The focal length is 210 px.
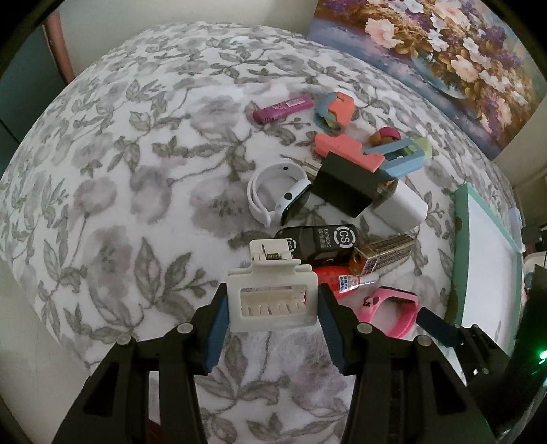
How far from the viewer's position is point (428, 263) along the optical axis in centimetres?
18.8

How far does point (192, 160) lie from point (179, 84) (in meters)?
0.151

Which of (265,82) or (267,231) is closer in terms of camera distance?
(267,231)

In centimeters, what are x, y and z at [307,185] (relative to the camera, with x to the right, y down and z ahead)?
(2.6, -2.9, 16.1)

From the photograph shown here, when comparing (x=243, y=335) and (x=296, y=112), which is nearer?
(x=243, y=335)

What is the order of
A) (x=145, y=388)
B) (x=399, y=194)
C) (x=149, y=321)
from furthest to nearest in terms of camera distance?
(x=399, y=194), (x=149, y=321), (x=145, y=388)

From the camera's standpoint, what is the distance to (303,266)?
0.387 feet

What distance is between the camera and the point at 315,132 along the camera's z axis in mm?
224

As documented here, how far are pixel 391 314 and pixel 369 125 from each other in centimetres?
23.6

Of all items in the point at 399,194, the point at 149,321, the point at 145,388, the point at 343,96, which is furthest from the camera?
the point at 343,96

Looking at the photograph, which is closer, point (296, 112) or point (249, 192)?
point (249, 192)

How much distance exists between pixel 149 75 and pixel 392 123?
0.392m

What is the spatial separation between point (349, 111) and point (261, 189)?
154 millimetres

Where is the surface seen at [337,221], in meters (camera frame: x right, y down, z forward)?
(0.059, -0.001, 0.188)

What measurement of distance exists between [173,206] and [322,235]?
0.418ft

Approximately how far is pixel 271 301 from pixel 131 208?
153 mm

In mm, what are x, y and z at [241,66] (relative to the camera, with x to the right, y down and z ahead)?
(-49, -244, 261)

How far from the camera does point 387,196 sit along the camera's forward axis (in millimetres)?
172

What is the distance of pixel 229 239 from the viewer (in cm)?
16.9

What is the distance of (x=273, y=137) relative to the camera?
0.212m

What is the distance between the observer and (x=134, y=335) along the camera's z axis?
0.128 m

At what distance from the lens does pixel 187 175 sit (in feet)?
0.601

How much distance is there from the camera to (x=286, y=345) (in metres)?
0.145
